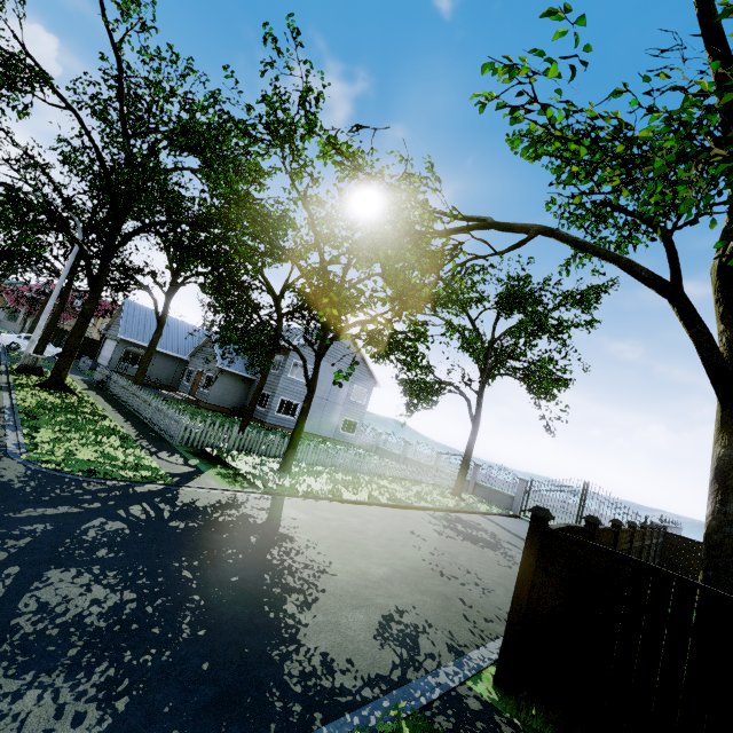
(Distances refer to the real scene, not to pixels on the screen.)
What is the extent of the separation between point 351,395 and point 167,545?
27.0 metres

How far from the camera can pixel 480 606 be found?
7.38m

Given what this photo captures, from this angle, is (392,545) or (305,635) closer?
(305,635)

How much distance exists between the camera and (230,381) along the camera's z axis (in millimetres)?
28703

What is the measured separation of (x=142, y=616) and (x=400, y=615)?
149 inches

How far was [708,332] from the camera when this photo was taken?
22.3ft

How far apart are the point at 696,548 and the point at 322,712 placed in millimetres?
23621

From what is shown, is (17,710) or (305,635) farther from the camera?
(305,635)

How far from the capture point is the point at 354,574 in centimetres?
698

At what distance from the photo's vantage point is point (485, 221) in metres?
9.55

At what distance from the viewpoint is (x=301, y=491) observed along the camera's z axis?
11797mm

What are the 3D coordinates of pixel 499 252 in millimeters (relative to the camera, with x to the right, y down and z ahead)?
(3271, -2794, 8984)

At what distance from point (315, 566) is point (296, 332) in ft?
91.3

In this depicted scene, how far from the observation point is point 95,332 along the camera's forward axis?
63000 mm

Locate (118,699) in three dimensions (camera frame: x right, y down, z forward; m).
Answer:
(-2.06, 2.76, 3.04)

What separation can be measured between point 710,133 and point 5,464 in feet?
57.6

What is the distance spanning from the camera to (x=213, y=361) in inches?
1141

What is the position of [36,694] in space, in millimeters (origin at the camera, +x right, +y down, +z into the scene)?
(-2581, 2564, 2863)

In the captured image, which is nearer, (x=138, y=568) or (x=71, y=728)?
(x=71, y=728)

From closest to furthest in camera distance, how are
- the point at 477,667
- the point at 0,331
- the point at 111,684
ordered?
1. the point at 111,684
2. the point at 477,667
3. the point at 0,331

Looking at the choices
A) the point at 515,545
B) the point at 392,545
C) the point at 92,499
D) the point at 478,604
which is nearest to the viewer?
the point at 92,499

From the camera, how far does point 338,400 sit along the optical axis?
3178 centimetres

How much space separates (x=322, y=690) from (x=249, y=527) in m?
4.30
